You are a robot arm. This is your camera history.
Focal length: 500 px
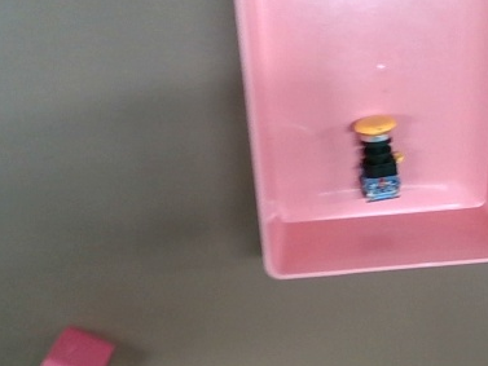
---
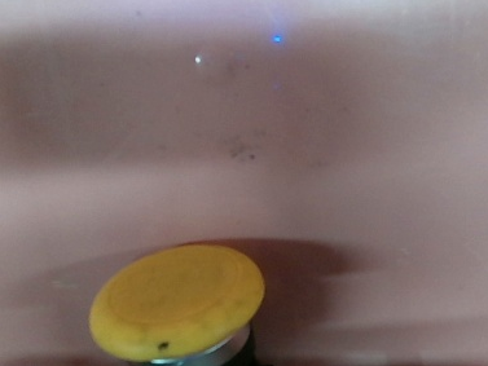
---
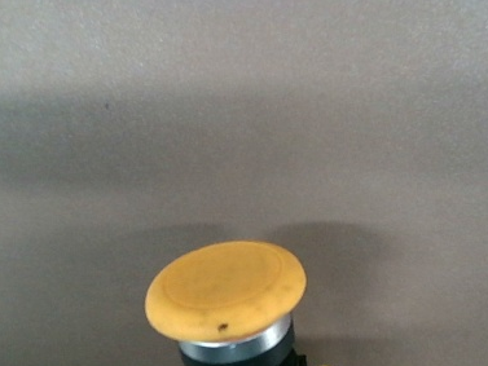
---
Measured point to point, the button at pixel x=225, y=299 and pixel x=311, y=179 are 5.8 cm apart.
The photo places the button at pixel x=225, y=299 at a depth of 11.5 cm.
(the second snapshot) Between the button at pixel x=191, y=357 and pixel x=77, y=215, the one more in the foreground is the button at pixel x=191, y=357.
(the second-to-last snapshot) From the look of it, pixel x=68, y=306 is 14.3 cm from the camera.
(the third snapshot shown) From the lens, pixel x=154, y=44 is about 15.9 cm away.
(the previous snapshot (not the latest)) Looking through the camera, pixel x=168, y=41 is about 11.6 cm away.
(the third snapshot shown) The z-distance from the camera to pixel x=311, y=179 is 15.9 cm.
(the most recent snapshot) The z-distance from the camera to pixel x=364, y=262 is 16.2 cm.
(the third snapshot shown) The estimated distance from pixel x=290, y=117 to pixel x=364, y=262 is 5.3 cm.
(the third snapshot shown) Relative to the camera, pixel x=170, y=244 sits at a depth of 17.2 cm.
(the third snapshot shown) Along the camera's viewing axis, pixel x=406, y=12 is 14.4 cm out.
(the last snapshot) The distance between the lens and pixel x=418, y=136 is 15.0 cm.
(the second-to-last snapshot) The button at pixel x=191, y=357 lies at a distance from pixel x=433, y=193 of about 6.9 cm.
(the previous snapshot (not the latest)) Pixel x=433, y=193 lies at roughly 11.9 cm from the camera.
